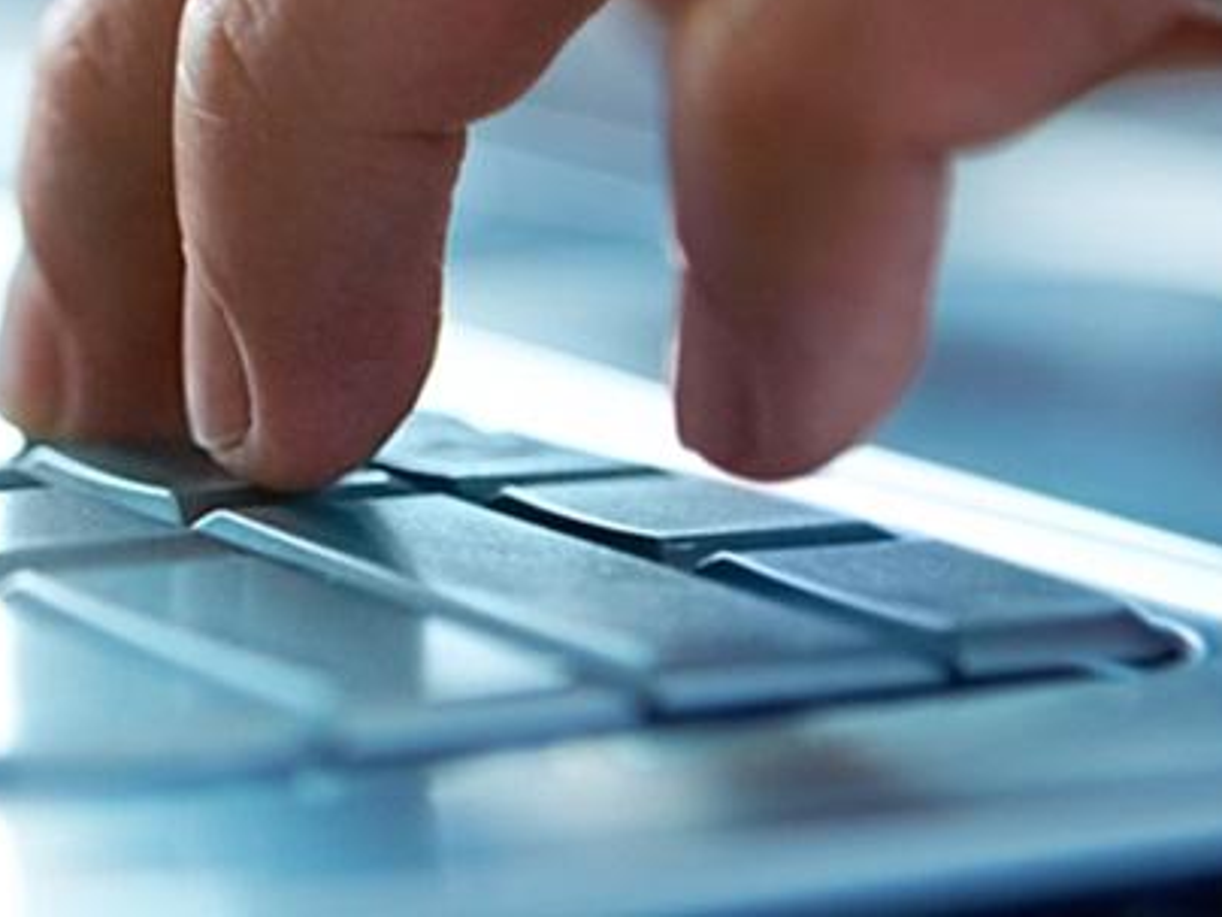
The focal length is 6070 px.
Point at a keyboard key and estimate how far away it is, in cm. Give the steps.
Pixel: (579, 603)
Edge pixels: (201, 525), (927, 682)
Span in the image = √((927 − 201)² + (682 − 525)²) = 743 px
True span ≈ 3.8 cm
Distance from the camera = focal length × true span ÷ span in the image = 6070 × 3.8 ÷ 743 = 31.0 cm
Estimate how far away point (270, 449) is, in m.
0.335
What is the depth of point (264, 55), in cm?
32.9
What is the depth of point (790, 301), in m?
0.308
